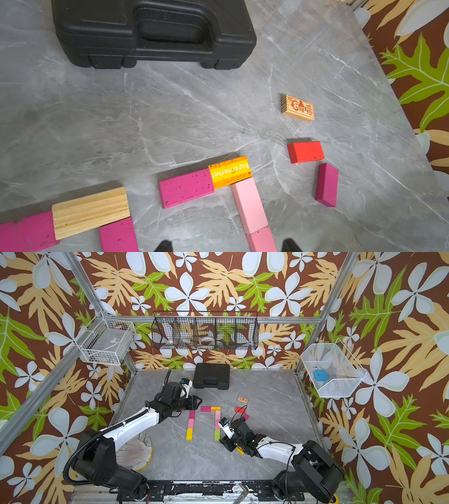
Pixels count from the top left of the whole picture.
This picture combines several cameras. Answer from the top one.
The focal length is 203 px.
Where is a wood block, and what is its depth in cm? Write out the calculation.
Position in the image: (91, 212)
Endpoints: (85, 196), (94, 227)
Span in pixels = √((94 - 85)² + (227 - 196)²) = 32 px
Real span ≈ 2.9 cm
Depth = focal length × real span / span in pixels = 203 × 2.9 / 32 = 18.4 cm
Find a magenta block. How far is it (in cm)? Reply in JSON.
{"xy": [1, 245], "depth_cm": 16.0}
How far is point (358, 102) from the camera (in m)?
0.461
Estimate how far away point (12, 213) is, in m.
0.179
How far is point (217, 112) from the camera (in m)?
0.298
